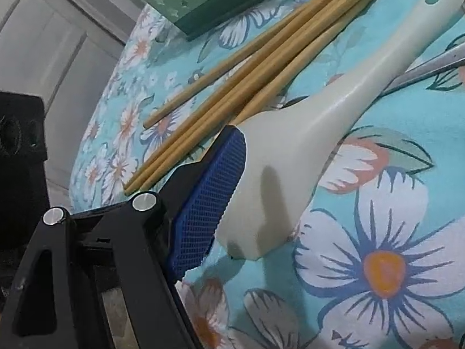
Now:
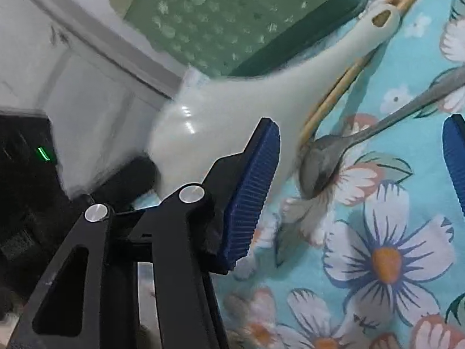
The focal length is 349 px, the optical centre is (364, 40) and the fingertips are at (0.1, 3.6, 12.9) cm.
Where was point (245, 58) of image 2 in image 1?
out of view
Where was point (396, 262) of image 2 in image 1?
[398, 271]
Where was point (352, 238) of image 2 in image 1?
[336, 235]
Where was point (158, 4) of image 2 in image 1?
out of view
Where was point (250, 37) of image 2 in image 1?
out of view
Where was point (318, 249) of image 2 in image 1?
[287, 242]
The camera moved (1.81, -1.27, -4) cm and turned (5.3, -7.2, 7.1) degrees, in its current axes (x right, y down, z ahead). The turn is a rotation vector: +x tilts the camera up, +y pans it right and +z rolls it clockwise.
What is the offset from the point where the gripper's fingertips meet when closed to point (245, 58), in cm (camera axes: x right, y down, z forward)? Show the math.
Same point in image 1: out of view, so can't triangulate
Estimated depth ≈ 32.1 cm
Right of the camera ≈ -11.4 cm
Down from the camera ≈ 1.7 cm
Offset = (right, down, depth) - fingertips = (-11.4, 1.7, 32.1) - (0.1, 3.6, 12.9) = (-11.5, -1.9, 19.2) cm
Between the fingers? no
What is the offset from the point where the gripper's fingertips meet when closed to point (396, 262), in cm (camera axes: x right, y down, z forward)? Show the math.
Same point in image 1: (398, 271)
Lens distortion: significant, but it mostly cancels in the depth
With the camera's turn undone = (398, 271) rotated by (-5.3, 7.2, -7.1) degrees = (481, 318)
Parallax in x = 481 - 396 = 85 px
Pixels from centre = 481 - 364 = 117 px
Depth = (focal length × move right - pixels from centre × move ahead) / parallax = (349 × 1.81 - 117 × (-4)) / 85 = (631.69 - (-468)) / 85 = 1099.69 / 85 = 12.9 cm
Right of the camera ≈ 1.4 cm
Down from the camera ≈ 9.6 cm
Offset = (right, down, depth) - fingertips = (1.4, 9.6, 12.9) - (0.1, 3.6, 12.9) = (1.3, 6.0, 0.0) cm
Between the fingers? no
